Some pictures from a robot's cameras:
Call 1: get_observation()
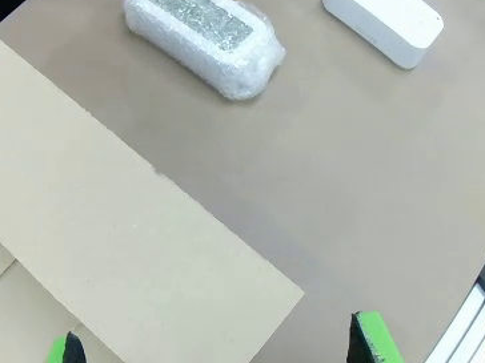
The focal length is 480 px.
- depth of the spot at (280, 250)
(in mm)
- 455 millimeters.
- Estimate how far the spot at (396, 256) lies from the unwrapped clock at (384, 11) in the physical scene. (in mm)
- 266 millimeters.
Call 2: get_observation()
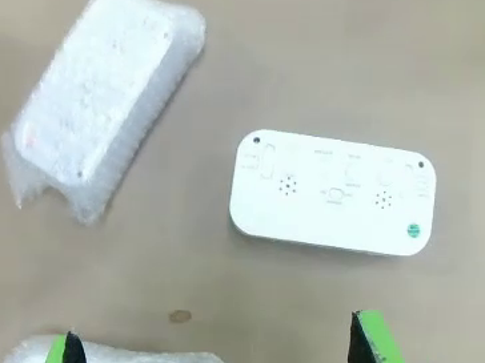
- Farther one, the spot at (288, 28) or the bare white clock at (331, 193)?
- The spot at (288, 28).
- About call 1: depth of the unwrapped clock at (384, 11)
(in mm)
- 500 millimeters.
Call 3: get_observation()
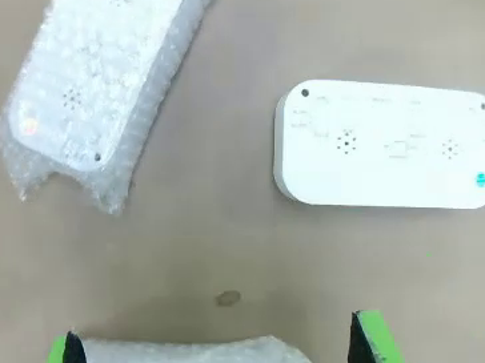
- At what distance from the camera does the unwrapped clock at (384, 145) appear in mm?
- 265 millimeters.
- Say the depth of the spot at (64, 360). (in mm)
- 116 millimeters.
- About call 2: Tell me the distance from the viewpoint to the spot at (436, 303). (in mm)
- 346 millimeters.
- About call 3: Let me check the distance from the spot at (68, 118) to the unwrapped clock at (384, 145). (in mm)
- 178 millimeters.
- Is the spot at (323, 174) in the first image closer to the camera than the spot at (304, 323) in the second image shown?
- No.
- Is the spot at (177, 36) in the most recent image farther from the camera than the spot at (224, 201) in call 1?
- No.
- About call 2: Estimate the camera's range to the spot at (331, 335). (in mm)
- 345 millimeters.
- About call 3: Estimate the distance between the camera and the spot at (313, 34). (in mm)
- 310 millimeters.
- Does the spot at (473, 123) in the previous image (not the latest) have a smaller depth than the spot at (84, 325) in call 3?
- No.
